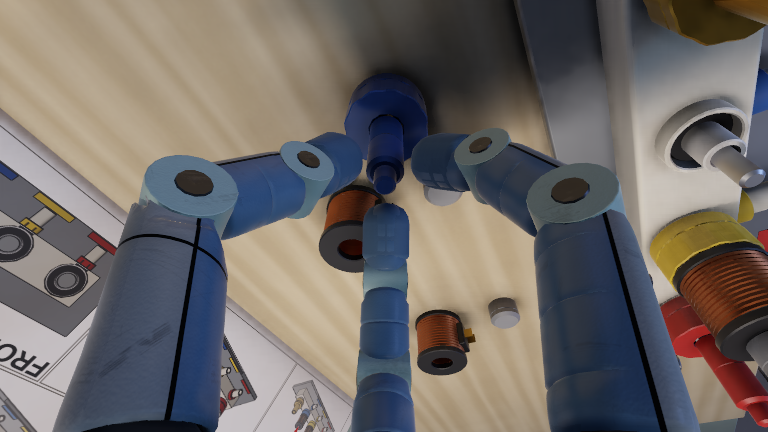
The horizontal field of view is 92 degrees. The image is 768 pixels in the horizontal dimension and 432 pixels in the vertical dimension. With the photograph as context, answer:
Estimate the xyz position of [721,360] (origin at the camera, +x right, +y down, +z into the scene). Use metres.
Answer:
(0.167, 0.072, 0.186)

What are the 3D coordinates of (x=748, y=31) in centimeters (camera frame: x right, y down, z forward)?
(9.8, -4.9, 10.1)

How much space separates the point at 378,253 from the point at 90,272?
18.5 centimetres

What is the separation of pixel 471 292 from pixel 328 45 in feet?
0.60

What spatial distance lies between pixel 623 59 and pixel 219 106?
0.17 meters

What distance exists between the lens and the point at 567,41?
0.15 m

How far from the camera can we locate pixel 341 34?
155 millimetres

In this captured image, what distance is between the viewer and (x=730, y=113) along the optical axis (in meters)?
0.13

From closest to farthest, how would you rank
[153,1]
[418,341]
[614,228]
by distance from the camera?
1. [614,228]
2. [153,1]
3. [418,341]

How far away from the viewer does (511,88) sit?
168 millimetres

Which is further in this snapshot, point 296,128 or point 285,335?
point 285,335

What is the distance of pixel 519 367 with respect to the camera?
32.8 centimetres

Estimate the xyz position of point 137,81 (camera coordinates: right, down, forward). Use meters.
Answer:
(-0.111, -0.061, 0.169)

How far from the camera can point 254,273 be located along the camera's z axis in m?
0.25

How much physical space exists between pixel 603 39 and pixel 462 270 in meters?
0.15

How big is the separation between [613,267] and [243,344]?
28.6cm

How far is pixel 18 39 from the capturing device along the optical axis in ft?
0.52

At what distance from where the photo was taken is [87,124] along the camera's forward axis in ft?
0.60

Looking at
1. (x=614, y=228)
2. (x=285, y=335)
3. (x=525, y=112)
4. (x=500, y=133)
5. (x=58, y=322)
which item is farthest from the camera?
(x=285, y=335)

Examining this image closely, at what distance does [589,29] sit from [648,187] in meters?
0.07

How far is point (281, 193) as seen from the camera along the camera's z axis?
93 mm

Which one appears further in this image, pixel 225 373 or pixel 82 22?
pixel 225 373

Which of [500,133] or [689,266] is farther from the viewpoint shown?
[689,266]
